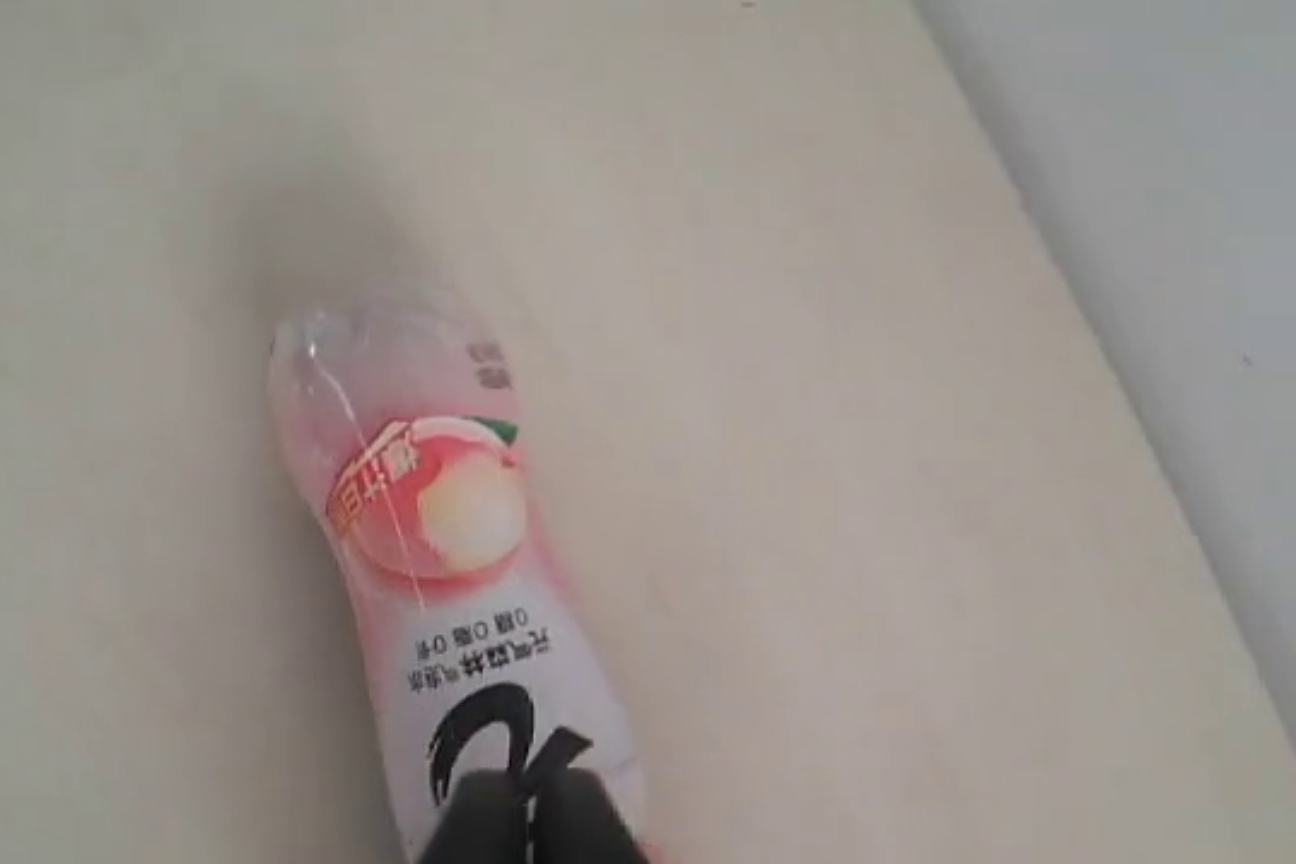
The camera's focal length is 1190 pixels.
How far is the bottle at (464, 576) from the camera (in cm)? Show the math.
Real span: about 5.5 cm
Opposite edges: (356, 610), (550, 550)
Apparent span = sqrt((550 - 356)^2 + (610 - 550)^2) = 203 px
Depth = focal length * real span / apparent span = 1190 * 5.5 / 203 = 32.2 cm
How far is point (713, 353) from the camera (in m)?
0.399
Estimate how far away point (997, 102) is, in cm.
43.2
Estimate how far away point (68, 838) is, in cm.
32.2
